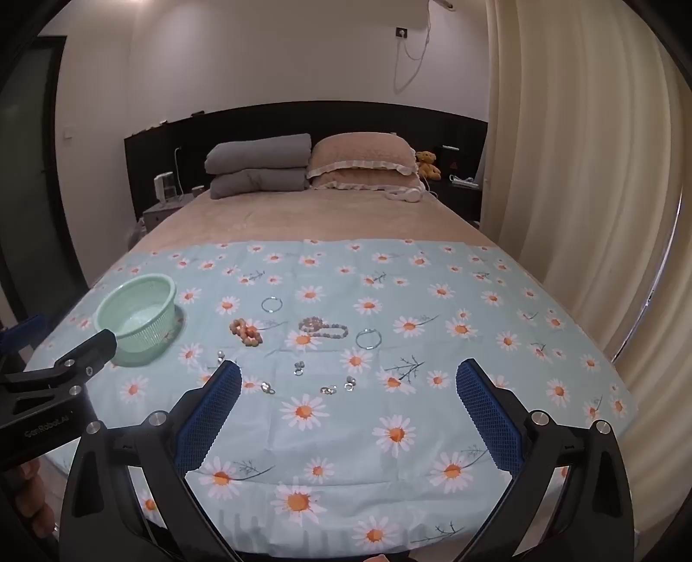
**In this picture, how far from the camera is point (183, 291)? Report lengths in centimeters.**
Somewhere near 58.2 centimeters.

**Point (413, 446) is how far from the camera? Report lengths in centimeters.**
30.2 centimeters or so.

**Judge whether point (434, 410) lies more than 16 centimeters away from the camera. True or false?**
True

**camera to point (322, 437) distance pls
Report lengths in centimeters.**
Its depth is about 31.5 centimeters.

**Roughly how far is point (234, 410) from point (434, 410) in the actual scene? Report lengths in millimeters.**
Roughly 295 millimeters.

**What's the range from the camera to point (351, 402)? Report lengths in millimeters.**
Maybe 366 millimeters.

